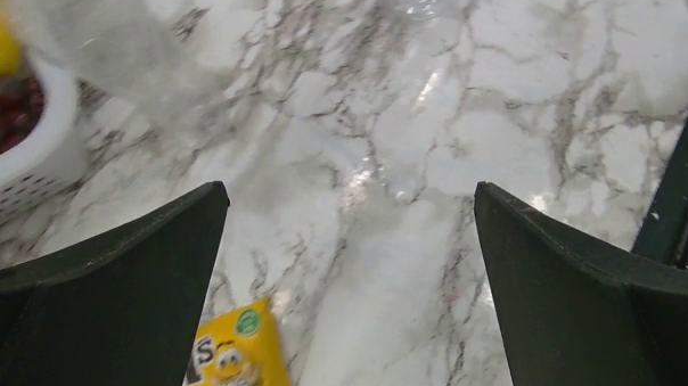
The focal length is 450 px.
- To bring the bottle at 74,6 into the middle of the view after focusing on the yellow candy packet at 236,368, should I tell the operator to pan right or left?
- Left.
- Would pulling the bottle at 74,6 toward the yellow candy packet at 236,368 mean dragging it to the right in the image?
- Yes.
